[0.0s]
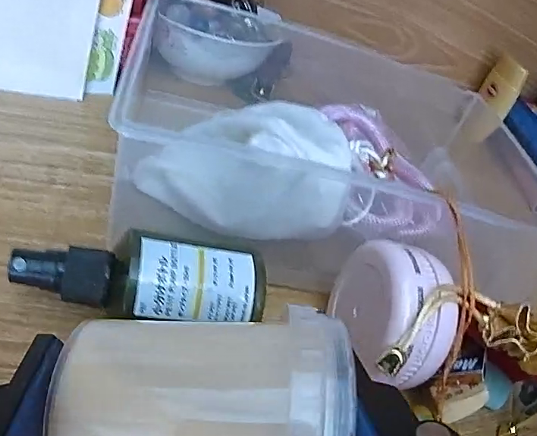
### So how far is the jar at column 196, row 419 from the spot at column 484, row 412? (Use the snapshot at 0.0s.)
196 millimeters

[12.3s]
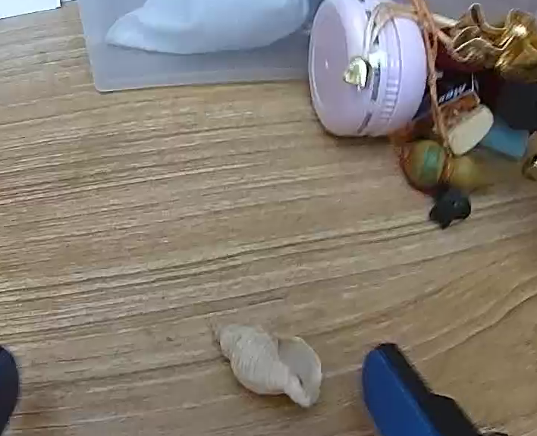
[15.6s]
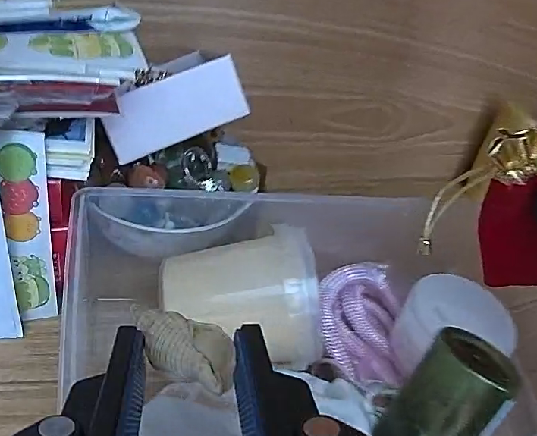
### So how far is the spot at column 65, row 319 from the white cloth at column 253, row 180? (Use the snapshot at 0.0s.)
93 millimeters

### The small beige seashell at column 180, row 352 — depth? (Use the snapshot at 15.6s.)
117 millimeters

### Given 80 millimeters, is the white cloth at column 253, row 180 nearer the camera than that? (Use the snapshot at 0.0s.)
No

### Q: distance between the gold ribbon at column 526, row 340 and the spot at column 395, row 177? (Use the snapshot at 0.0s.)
129 millimeters

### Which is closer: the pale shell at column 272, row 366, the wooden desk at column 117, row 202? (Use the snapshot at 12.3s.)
The pale shell

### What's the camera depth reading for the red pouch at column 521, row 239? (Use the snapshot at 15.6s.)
222 millimeters

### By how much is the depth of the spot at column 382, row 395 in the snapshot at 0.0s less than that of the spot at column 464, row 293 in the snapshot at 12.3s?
68 millimeters

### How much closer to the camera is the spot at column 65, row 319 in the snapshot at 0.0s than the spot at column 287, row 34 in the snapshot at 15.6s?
128 millimeters

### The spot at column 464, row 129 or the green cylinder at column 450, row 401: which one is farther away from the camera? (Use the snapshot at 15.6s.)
The spot at column 464, row 129

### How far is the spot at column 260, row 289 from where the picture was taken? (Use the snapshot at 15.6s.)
192 millimeters

